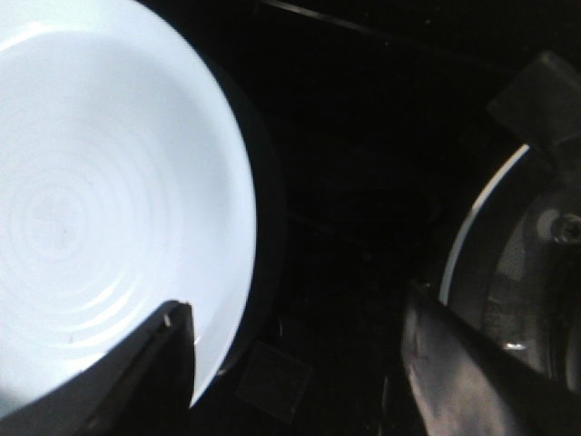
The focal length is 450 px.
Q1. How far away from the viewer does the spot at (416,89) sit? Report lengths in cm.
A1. Approximately 16 cm

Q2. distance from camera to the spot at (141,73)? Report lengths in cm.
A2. Approximately 17 cm

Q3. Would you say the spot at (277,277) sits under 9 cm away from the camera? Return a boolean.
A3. False

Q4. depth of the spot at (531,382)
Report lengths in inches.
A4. Approximately 3 in

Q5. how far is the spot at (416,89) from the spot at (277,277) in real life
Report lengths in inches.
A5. Approximately 3 in

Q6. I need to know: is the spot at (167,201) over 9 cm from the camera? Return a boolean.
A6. True

